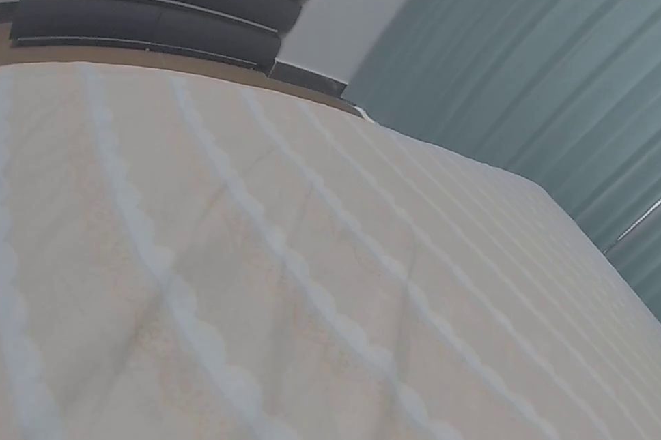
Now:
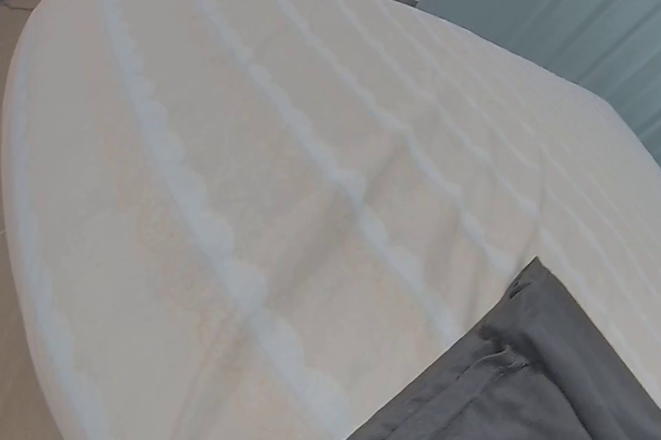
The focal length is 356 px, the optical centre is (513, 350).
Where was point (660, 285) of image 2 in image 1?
out of view
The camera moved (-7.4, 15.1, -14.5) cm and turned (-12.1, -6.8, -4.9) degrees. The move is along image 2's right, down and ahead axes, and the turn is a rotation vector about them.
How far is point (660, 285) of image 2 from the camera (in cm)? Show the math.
Same point in image 1: out of view, so can't triangulate
Depth by eye: about 46.9 cm
